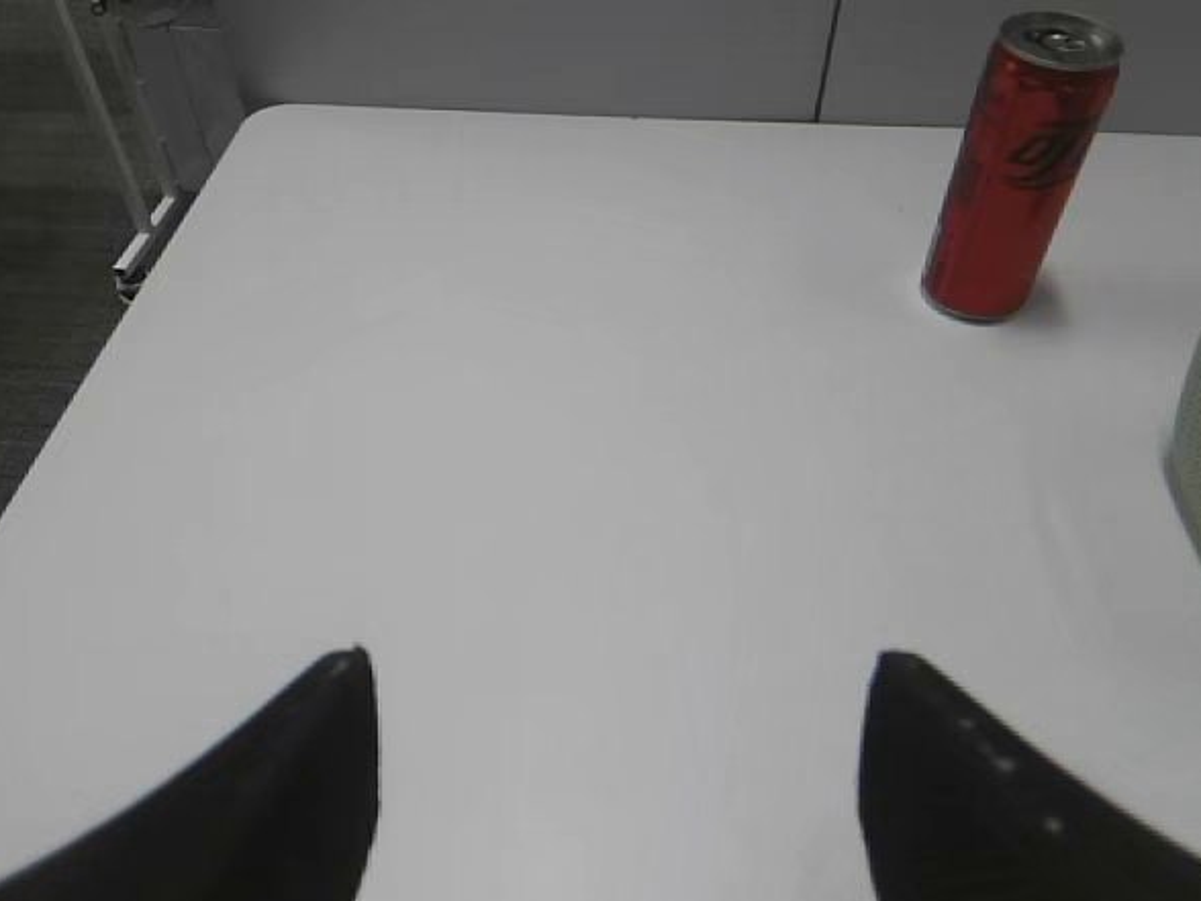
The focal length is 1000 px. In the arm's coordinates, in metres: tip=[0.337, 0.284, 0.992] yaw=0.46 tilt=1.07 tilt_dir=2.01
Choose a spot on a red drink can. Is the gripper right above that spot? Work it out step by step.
Red drink can: at (1016, 168)
Going straight down, the gripper lands: below the picture
Error right in the picture ≈ 0.196 m
Error up in the picture ≈ 0.359 m
Picture right, in the arm's axes = (cos(yaw), sin(yaw)) = (cos(0.46), sin(0.46)) = (0.896, 0.444)
Picture up, in the arm's axes = (-sin(yaw), cos(yaw)) = (-0.444, 0.896)
Move = error right · picture right + error up · picture up = 0.196 · (0.896, 0.444) + 0.359 · (-0.444, 0.896) = (0.016, 0.409) m
New position = tip + move = (0.337, 0.284) + (0.016, 0.409) = (0.353, 0.693) m
Distance to move = √(0.016² + 0.409²) = 0.409 m
Lined up (within 0.02 m)? 0.409 ≥ 0.02, so no
